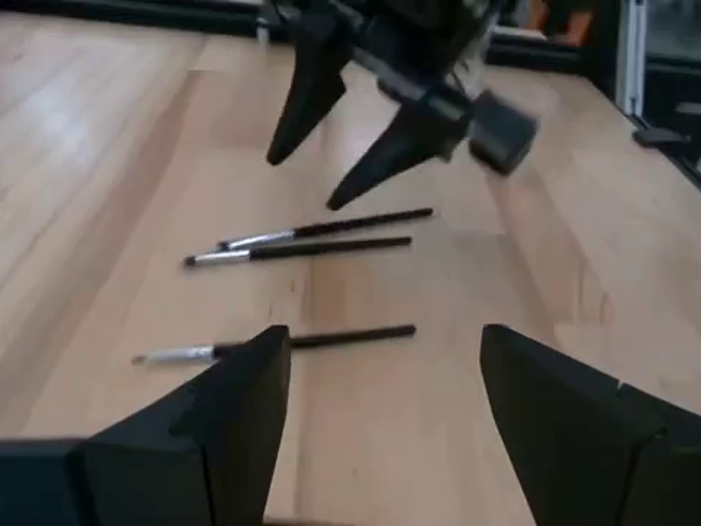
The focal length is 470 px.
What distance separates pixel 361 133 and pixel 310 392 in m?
0.27

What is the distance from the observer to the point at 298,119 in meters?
0.28

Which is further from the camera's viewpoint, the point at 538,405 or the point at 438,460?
the point at 438,460

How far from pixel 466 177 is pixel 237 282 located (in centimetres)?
21.2

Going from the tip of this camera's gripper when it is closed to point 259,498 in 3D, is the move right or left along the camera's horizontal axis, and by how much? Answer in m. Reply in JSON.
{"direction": "left", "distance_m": 0.025}

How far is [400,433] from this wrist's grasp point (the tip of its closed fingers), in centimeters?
11.6

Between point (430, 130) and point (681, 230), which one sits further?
point (681, 230)

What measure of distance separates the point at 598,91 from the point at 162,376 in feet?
1.95

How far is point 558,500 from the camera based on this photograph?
0.08m

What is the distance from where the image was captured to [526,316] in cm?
27.5

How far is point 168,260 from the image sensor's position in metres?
0.27

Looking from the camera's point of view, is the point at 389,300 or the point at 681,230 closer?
the point at 389,300

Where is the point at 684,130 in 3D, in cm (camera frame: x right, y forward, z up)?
(45.8, 64.8, 18.1)

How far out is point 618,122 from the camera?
20.29 inches

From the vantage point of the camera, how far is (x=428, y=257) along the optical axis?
0.30 m

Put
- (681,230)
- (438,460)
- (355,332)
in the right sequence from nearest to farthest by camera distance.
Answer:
(438,460), (355,332), (681,230)

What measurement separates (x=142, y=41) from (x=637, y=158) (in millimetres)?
530

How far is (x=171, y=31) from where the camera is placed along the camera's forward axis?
0.55 metres

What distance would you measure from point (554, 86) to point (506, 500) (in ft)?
1.71

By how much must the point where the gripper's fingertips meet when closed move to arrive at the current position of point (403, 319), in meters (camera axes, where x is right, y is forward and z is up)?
(0.020, 0.152, -0.011)

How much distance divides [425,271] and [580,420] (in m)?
0.23

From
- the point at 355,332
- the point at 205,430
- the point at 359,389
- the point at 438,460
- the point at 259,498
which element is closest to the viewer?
the point at 205,430

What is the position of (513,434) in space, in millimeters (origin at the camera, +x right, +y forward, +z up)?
(31, 90, -33)

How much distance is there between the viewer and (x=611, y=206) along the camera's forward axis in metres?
0.38

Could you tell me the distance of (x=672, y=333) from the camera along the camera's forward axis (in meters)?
0.28

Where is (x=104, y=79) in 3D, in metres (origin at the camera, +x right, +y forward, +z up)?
(-0.231, 0.440, 0.172)

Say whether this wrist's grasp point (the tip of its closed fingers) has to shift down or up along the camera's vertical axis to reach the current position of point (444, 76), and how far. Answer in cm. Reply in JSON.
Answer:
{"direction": "up", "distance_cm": 12.1}
